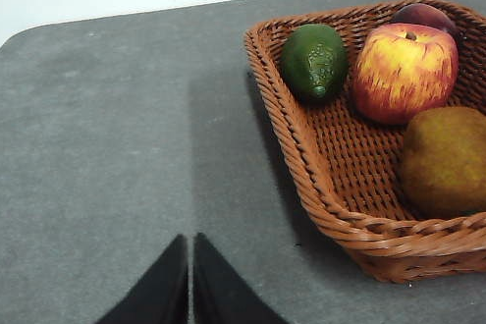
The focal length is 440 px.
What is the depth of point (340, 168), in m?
0.309
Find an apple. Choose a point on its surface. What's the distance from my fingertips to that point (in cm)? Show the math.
Where the fingertips would meet: pixel (194, 247), depth: about 12.3 cm
Apple: pixel (406, 63), depth: about 30.2 cm
Ahead = object depth - fingertip depth = 30.2 - 12.3 = 17.9 cm
Right of the fingertips: about 14.4 cm
Down from the fingertips: about -8.2 cm
Distance = sqrt(ahead^2 + right^2 + down^2) = sqrt(17.9^2 + 14.4^2 + (-8.2)^2) = 24.4 cm
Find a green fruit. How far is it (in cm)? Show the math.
Position in the image: (313, 61)
Edges: (280, 63), (347, 63)
Size in pixels = 347 - 280 = 67 px
Physical size: about 5.3 cm
Distance = focal length * physical size / size in pixels = 440 * 5.3 / 67 = 34.8 cm
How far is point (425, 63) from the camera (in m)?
0.300
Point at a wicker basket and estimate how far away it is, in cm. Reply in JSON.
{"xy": [342, 156], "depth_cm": 31.9}
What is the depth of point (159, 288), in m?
0.092
